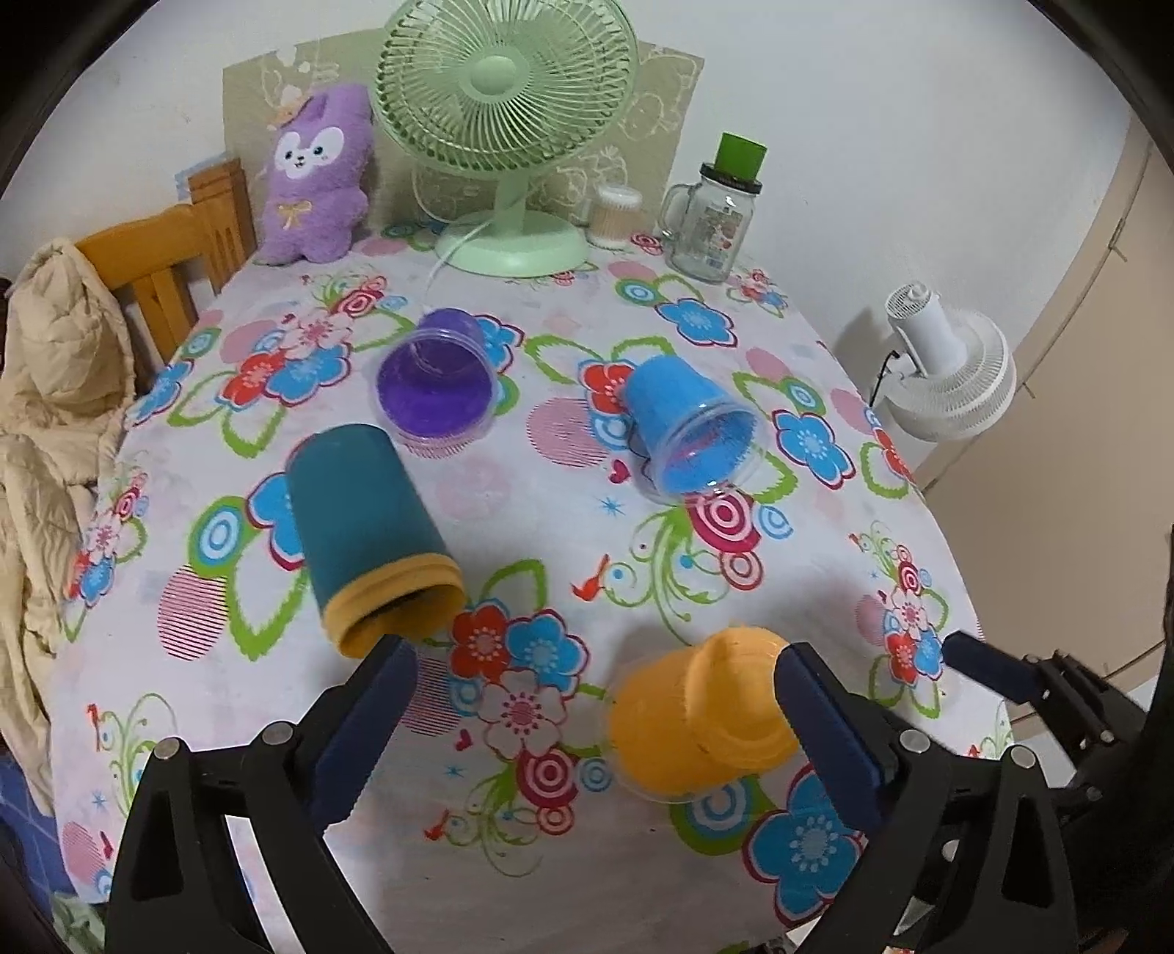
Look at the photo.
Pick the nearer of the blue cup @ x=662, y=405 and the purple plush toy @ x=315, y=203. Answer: the blue cup
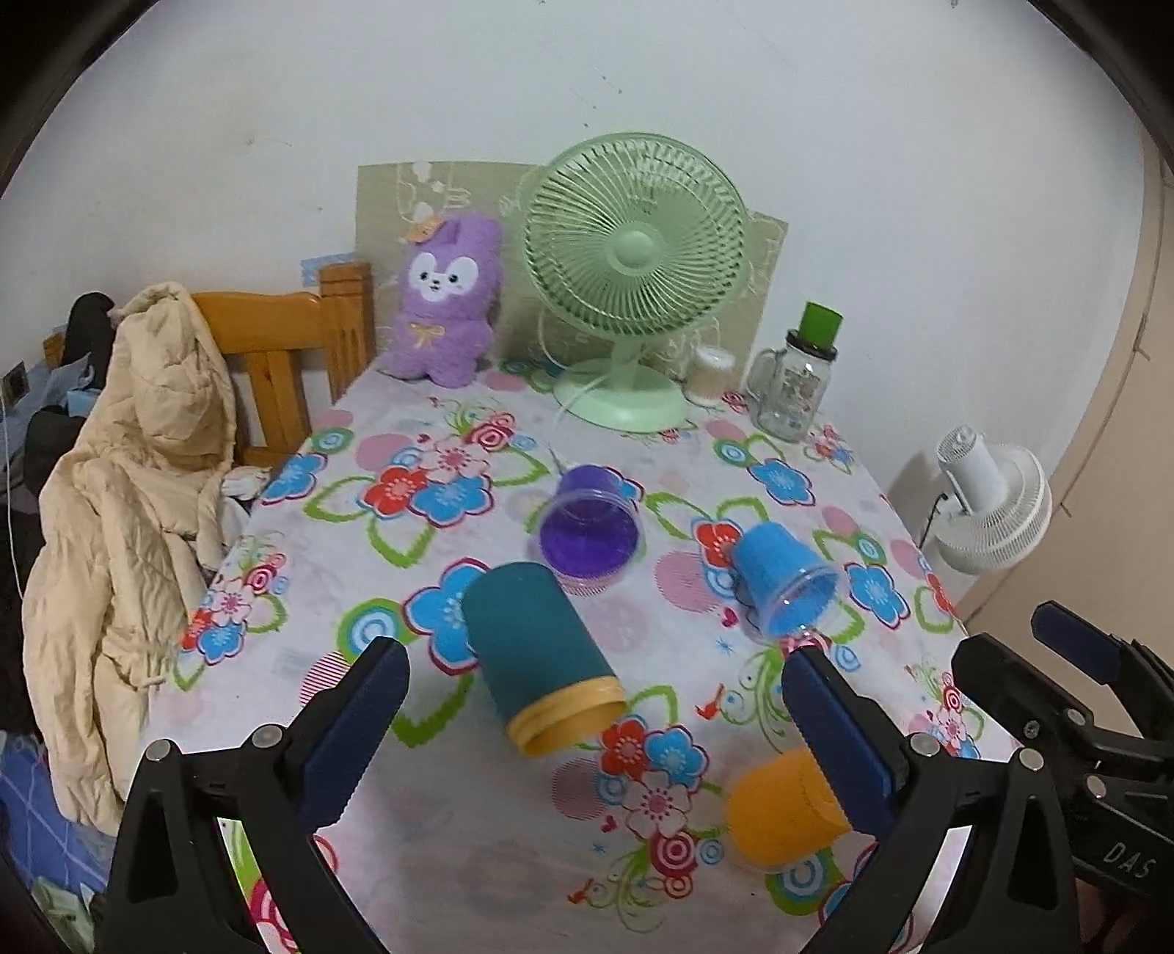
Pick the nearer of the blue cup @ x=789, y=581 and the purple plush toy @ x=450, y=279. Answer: the blue cup
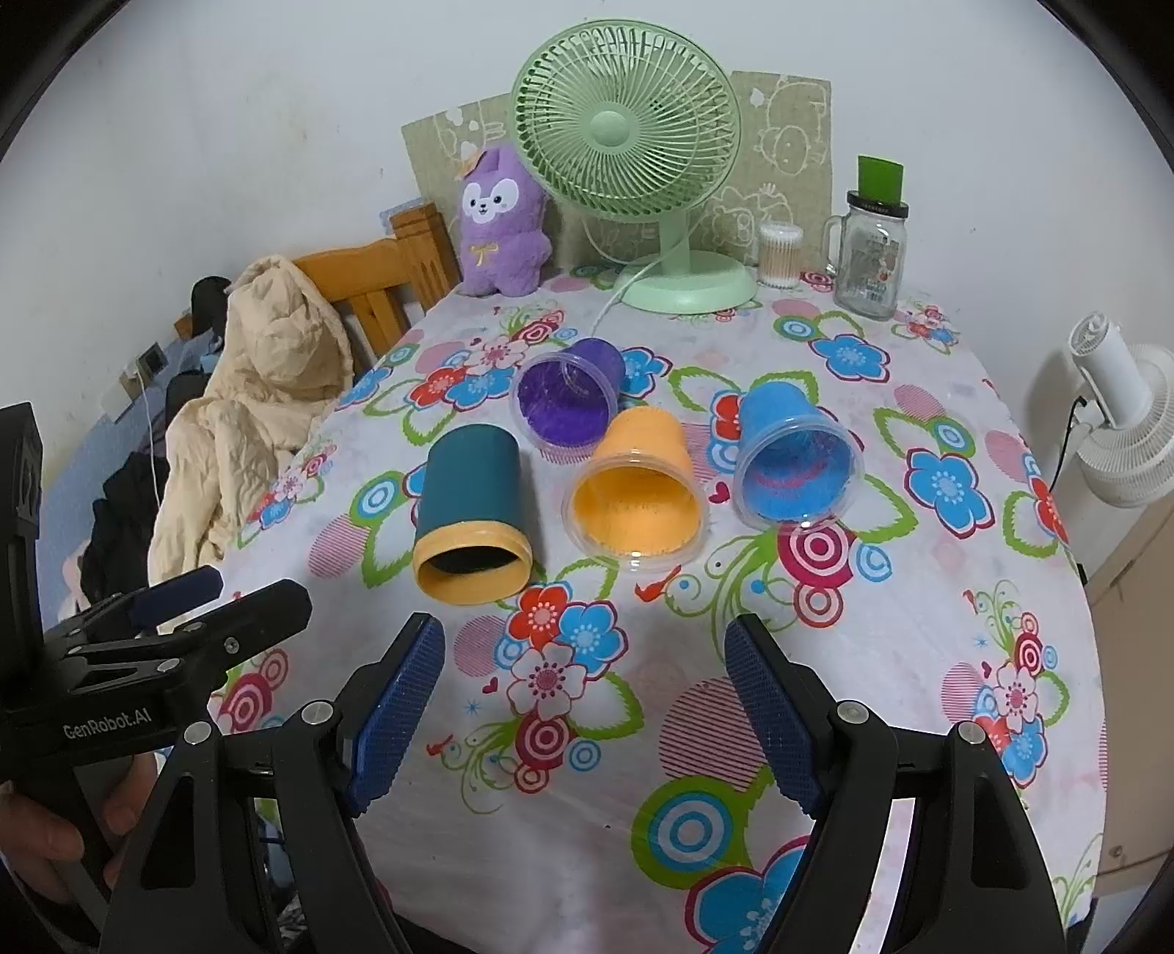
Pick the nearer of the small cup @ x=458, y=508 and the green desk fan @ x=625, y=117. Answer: the small cup
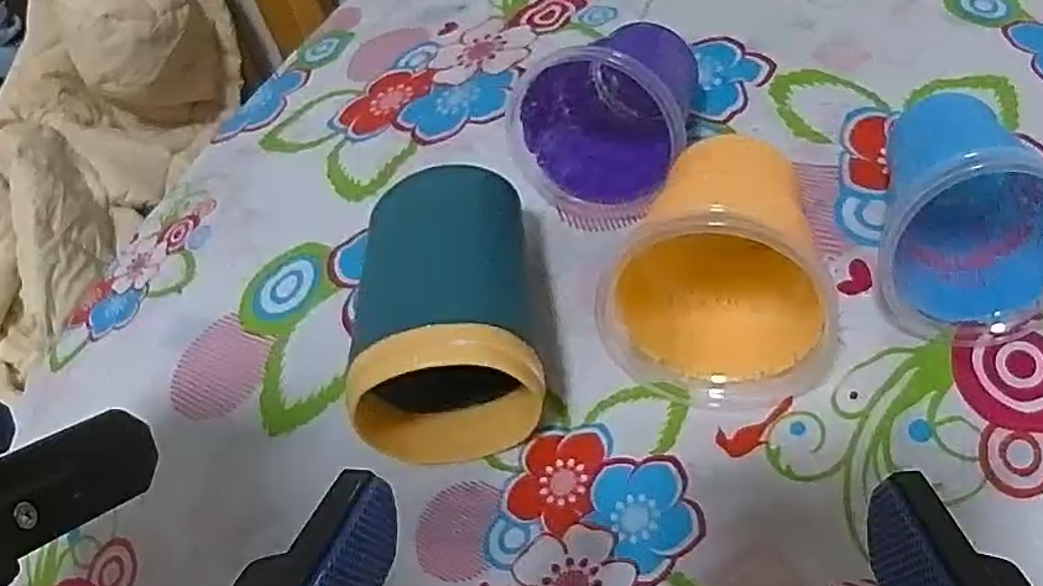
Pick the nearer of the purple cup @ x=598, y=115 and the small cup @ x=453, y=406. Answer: the small cup
